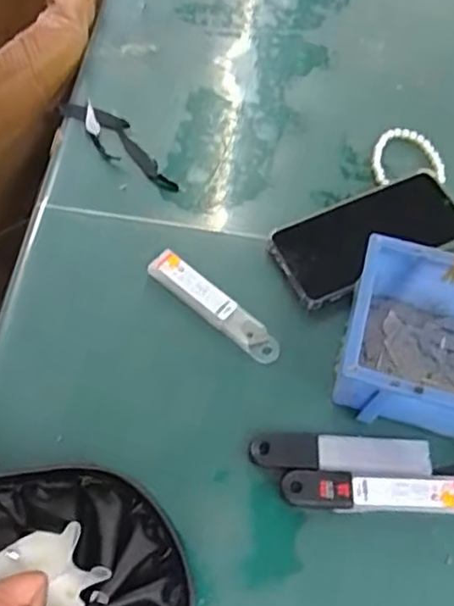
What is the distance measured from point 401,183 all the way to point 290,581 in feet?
1.132

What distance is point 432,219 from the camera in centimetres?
56.7

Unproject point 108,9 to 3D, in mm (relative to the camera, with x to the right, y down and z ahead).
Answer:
(-129, -316, 691)

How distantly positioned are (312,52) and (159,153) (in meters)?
0.196

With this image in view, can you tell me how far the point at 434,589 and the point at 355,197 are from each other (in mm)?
317

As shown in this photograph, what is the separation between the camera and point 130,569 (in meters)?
0.369

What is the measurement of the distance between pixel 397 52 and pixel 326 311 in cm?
31.0

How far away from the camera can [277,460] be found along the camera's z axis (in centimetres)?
46.4

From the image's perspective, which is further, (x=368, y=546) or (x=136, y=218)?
(x=136, y=218)

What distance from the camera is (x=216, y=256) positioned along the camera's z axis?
543mm

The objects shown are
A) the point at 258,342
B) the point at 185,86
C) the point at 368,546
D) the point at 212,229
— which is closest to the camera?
the point at 368,546

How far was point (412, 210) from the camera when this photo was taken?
1.867 ft

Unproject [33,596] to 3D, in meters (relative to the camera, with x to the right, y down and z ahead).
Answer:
(-0.111, 0.167, 0.354)

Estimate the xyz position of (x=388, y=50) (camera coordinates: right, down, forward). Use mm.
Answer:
(162, -256, 673)

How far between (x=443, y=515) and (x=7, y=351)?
1.202ft

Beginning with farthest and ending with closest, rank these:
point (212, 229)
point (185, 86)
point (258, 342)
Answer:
point (185, 86) > point (212, 229) > point (258, 342)

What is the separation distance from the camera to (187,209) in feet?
1.874

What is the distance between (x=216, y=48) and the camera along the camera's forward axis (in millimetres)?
664

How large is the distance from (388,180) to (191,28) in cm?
27.2

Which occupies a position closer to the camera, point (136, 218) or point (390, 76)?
point (136, 218)

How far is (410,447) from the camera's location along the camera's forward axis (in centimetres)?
47.5

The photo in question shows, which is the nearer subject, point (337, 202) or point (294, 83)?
point (337, 202)

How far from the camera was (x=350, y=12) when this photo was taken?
0.691m
